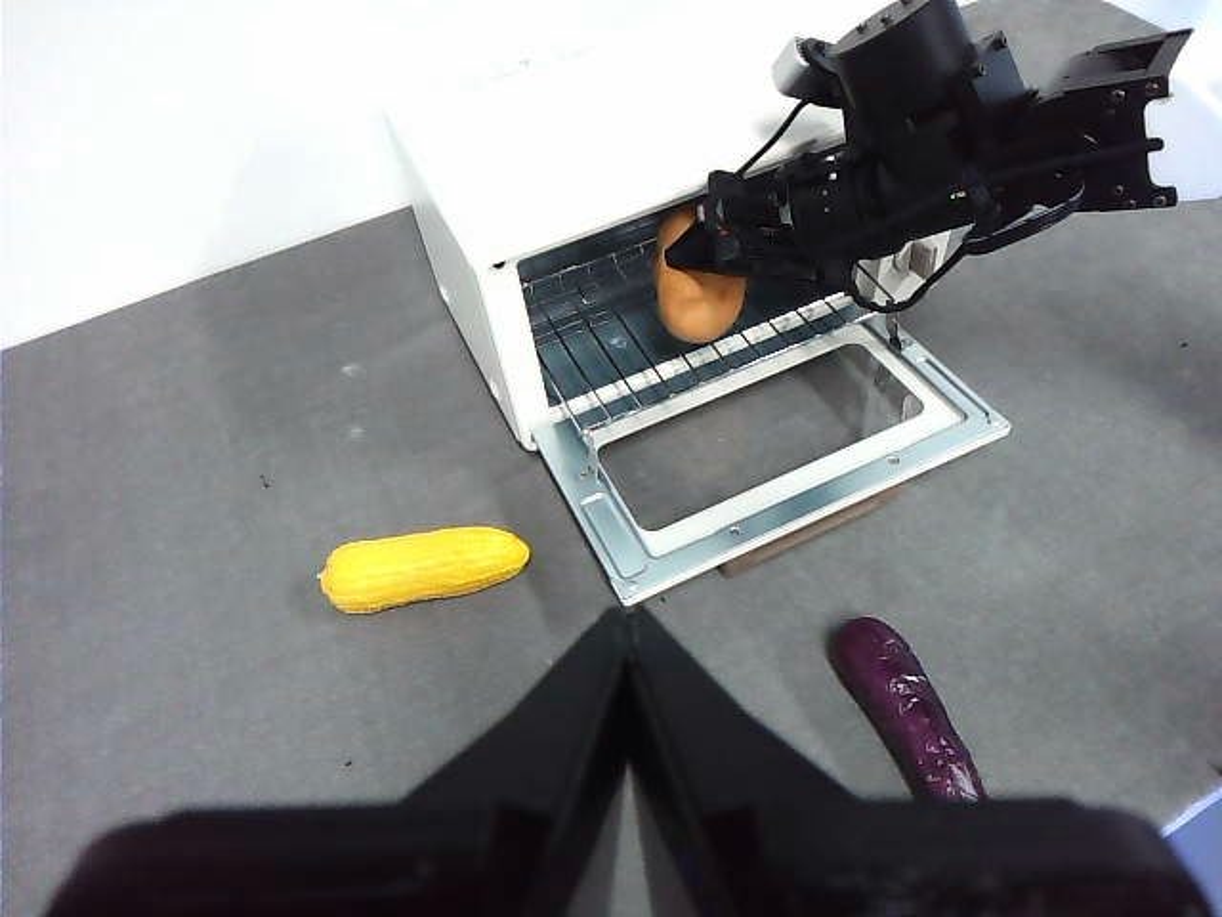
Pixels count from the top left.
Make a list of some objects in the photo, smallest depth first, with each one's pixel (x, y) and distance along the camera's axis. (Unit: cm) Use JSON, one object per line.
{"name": "purple eggplant", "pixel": [879, 669], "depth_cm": 50.0}
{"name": "white toaster oven", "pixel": [541, 191], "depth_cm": 51.9}
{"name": "yellow corn", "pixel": [382, 574], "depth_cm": 56.2}

